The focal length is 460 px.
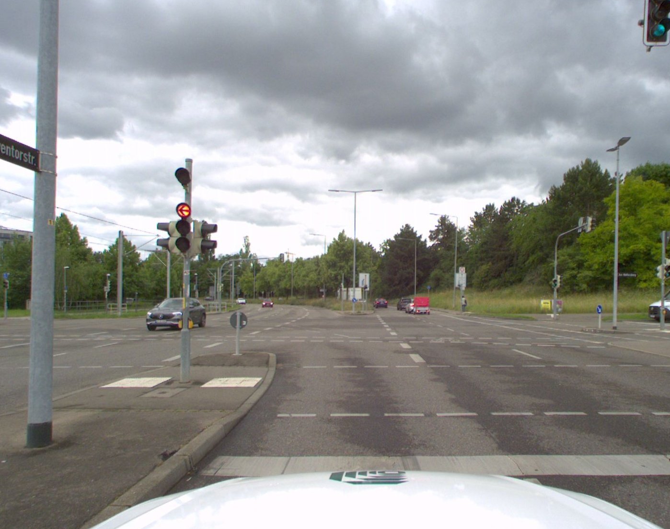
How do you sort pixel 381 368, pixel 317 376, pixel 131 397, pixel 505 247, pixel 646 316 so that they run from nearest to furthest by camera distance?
pixel 131 397 < pixel 317 376 < pixel 381 368 < pixel 646 316 < pixel 505 247

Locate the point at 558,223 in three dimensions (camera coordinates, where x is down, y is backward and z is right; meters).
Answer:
(-4.62, -52.47, 25.82)

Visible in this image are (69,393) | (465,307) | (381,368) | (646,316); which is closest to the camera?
(69,393)

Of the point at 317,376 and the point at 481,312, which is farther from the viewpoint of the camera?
the point at 481,312

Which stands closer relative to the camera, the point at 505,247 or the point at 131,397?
the point at 131,397

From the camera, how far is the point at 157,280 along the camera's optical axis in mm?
79068

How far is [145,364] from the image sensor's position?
35.4ft

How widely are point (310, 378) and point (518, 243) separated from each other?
2518 inches

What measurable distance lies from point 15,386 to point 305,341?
29.5ft

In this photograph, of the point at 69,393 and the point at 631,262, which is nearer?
the point at 69,393

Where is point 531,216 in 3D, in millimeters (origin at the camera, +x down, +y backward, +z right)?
(-5941, -57991, 25009)

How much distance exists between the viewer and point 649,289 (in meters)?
43.7

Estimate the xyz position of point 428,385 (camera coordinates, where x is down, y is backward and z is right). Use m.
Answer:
(2.04, -7.69, 1.61)

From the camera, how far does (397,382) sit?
8.11m

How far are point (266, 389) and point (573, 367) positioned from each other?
648 centimetres

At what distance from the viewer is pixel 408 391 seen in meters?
7.25

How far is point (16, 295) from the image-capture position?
5909cm

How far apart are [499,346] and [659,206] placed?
4256cm

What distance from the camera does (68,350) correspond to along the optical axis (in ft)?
47.8

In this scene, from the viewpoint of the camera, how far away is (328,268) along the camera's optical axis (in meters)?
62.3

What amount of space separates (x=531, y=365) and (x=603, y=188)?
49469mm

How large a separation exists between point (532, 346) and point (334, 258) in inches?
1915

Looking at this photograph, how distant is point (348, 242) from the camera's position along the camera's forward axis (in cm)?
6360
